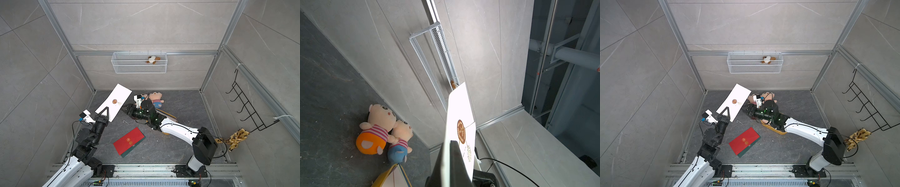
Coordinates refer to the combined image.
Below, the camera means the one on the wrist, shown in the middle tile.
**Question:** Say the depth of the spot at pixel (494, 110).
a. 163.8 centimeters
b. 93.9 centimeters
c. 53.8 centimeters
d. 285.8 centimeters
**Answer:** b

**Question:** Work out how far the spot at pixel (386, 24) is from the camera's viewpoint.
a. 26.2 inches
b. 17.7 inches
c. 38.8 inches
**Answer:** b

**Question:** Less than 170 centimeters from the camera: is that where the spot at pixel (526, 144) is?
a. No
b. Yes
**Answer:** b

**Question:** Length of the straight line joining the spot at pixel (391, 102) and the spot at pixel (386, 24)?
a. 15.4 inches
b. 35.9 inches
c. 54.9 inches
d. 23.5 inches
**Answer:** a

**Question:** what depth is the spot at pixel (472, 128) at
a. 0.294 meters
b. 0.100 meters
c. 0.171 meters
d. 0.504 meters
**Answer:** c

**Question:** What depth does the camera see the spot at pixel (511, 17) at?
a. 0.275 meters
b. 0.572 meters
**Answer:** b

